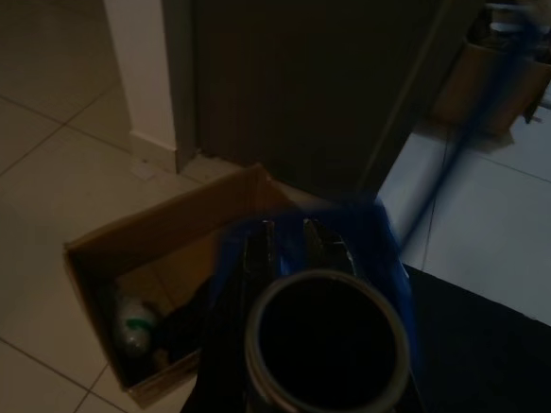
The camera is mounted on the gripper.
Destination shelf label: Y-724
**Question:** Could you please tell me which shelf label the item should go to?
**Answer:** The item should go to shelf label Y-724.

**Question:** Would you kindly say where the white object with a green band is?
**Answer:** It is inside the open box on the left.

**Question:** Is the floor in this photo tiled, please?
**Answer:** Yes, the floor is tiled.

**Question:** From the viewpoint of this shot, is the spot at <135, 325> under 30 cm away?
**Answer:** Nope

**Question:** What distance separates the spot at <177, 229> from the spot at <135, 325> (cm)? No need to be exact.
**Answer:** 22 cm

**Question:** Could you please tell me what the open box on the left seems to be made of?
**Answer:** It seems to be made of brown cardboard.

